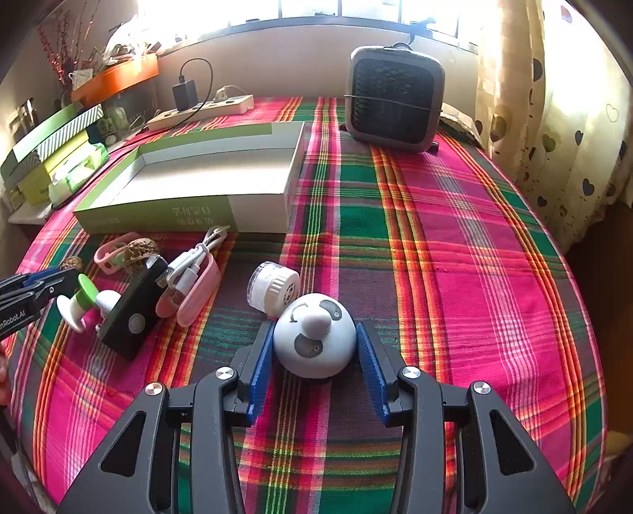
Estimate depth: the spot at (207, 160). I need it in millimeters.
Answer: 255 millimeters
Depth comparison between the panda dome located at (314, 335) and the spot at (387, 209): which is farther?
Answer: the spot at (387, 209)
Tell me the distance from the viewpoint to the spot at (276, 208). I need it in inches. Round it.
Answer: 6 inches
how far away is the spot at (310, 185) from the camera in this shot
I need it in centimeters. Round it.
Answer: 22 centimeters
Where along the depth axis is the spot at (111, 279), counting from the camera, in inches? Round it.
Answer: 6 inches
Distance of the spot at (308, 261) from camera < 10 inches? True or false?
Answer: true
